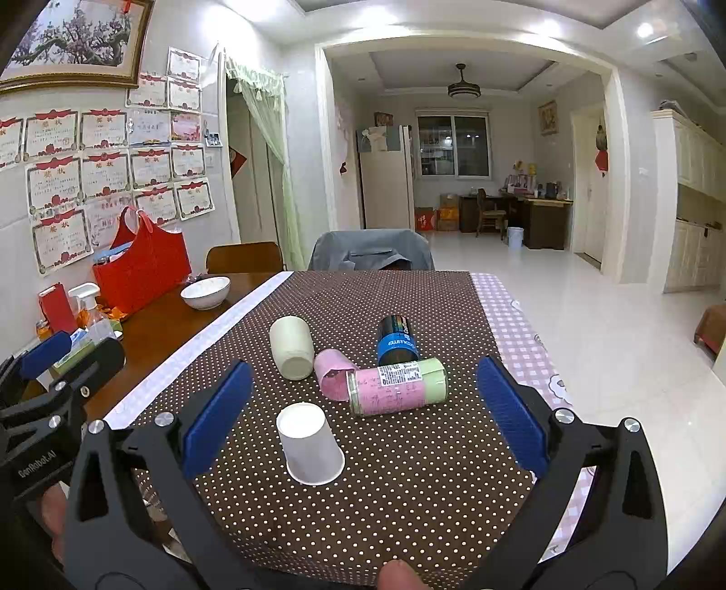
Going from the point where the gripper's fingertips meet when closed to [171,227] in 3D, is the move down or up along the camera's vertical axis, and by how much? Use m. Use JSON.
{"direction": "up", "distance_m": 0.303}

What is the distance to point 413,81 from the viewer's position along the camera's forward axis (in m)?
3.667

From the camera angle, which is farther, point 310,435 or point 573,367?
point 573,367

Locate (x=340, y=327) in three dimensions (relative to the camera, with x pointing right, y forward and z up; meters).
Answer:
(-0.053, 0.612, -0.104)

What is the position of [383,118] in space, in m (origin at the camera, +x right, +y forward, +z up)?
(0.286, 3.695, 2.423)

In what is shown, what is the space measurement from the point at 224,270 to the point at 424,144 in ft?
14.865

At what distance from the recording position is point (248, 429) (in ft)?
1.123

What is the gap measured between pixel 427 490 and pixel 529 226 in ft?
13.150

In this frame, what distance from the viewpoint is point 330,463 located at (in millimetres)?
266

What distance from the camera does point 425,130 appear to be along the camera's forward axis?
449.0 cm

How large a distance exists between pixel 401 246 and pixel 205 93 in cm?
149.5

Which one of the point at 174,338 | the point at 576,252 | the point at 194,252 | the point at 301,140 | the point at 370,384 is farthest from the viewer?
the point at 576,252

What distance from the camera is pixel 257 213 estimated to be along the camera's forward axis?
2480 millimetres

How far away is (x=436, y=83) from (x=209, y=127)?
13.053ft

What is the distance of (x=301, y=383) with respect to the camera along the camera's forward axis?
0.442 metres

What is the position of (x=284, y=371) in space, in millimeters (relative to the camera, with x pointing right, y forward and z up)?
(-130, 427, -147)

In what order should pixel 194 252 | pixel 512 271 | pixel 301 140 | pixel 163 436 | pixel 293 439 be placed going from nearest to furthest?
pixel 163 436 → pixel 293 439 → pixel 194 252 → pixel 301 140 → pixel 512 271

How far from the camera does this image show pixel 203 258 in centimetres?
141.5

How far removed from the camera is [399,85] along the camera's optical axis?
387.1 cm

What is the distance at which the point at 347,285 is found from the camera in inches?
32.64

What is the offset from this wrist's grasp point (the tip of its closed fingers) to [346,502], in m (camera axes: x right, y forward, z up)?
(-0.021, 0.108, -0.208)

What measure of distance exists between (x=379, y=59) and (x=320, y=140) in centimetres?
179.6

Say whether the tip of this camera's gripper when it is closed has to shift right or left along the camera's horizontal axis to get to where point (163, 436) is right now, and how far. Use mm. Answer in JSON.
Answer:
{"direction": "left", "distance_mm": 58}

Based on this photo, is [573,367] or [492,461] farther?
[573,367]

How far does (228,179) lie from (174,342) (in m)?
1.361

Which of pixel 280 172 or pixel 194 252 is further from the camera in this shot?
pixel 280 172

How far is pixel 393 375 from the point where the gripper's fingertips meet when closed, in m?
0.244
